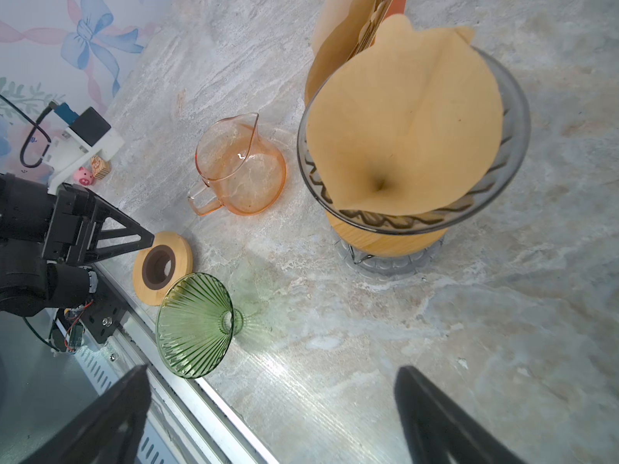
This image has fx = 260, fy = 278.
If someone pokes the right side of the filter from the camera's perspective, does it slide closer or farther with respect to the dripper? Farther.
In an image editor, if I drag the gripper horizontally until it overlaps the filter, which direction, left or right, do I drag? Right.
